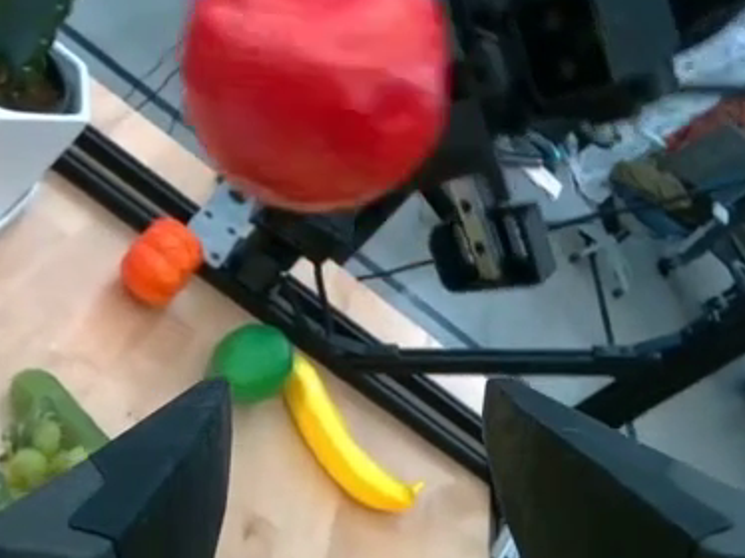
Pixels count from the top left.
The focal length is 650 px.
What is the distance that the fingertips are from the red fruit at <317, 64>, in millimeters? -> Distance is 92 millimeters.
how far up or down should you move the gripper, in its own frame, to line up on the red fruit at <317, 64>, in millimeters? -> Move the gripper 55 millimeters up.
